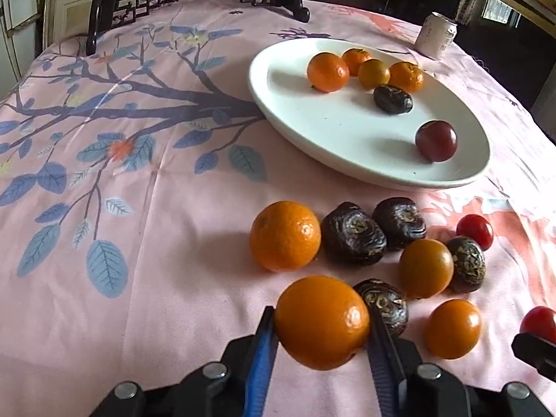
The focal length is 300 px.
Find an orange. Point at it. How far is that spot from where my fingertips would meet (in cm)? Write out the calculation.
Where the fingertips would meet: pixel (319, 315), depth ≈ 13.1 cm
Orange: pixel (323, 322), depth ≈ 10.2 cm
Ahead = object depth − fingertip depth = 10.2 − 13.1 = -2.9 cm
Right of the fingertips ≈ 0.1 cm
Down from the fingertips ≈ -0.5 cm
Straight-line distance = √(ahead² + right² + down²) = √((-2.9)² + 0.1² + (-0.5)²) = 2.9 cm
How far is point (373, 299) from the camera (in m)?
0.162
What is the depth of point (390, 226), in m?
0.198
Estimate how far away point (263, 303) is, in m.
0.167
